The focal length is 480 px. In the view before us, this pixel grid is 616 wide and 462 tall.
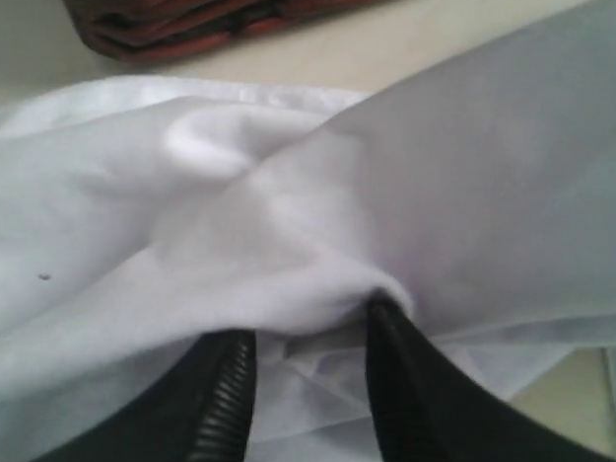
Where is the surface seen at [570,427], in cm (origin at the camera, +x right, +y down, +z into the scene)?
(8.3, 6.2, 15.9)

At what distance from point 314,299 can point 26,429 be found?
0.288 feet

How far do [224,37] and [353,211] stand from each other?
0.080m

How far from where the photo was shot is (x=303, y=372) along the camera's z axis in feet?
0.469

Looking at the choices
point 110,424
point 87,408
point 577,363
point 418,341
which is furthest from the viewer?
point 577,363

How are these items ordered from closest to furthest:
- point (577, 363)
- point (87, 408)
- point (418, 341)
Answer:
point (418, 341), point (87, 408), point (577, 363)

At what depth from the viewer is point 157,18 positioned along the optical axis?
149 mm

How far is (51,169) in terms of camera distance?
149 millimetres

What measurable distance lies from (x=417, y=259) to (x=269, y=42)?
10.3 cm

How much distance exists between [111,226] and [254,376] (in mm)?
71

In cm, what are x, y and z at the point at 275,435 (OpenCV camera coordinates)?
(-0.9, 5.8, 14.3)

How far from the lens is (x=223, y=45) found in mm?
186

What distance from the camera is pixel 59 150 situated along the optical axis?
15.0 centimetres

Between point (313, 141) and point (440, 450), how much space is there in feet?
0.355

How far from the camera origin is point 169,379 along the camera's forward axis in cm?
8.3

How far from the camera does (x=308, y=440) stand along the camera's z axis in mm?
146

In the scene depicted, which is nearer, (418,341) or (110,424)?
(110,424)

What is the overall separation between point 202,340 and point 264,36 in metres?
0.134

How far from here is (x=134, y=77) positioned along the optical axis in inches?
6.89

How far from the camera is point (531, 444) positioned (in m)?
0.064

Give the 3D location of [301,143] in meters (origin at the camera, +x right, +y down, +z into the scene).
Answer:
(-0.002, -0.028, 0.155)

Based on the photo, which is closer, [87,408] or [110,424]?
[110,424]

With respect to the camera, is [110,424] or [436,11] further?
[436,11]
